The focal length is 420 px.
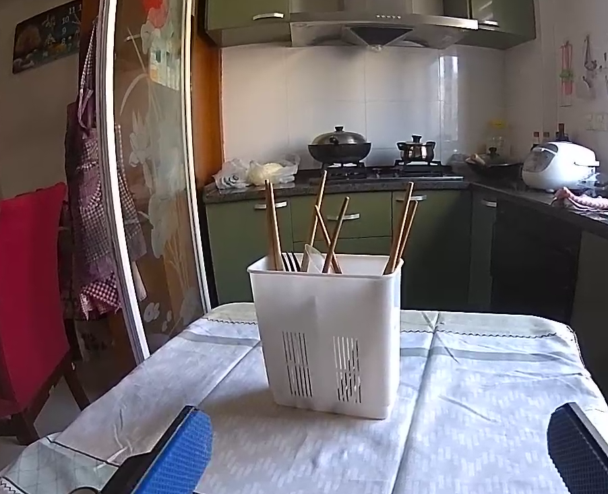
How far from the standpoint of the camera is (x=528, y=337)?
51.6 cm

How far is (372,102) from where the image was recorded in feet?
7.522

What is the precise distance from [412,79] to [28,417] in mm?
2428

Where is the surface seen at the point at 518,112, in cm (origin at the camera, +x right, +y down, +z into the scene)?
(121.1, -83.0, 211.3)

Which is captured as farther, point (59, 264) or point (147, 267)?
point (59, 264)

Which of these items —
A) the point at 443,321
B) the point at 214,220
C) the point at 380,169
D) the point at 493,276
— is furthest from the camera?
the point at 380,169

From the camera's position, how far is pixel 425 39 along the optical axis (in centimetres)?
206.3

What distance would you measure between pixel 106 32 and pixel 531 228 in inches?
57.91

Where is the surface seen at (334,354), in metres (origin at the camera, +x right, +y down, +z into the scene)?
(0.028, 0.101, 0.385)

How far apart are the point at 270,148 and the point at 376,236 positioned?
0.856 meters

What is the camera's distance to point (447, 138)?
2.330 meters

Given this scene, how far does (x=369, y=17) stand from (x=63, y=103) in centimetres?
196.5

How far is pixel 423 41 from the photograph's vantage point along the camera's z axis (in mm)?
2114

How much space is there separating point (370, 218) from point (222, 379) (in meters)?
1.502

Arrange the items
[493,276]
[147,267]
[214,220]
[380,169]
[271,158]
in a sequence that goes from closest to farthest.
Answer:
1. [147,267]
2. [493,276]
3. [214,220]
4. [380,169]
5. [271,158]

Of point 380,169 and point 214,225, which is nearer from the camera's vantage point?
point 214,225

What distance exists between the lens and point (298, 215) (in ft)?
6.288

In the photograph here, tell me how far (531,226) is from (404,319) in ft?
3.170

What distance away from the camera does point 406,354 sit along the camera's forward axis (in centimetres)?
51.1

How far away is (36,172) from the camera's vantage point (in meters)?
2.403

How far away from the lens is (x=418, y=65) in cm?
224.2

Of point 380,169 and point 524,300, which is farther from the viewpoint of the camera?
point 380,169

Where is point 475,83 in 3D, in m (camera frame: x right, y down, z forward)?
(1.002, -1.039, 2.263)
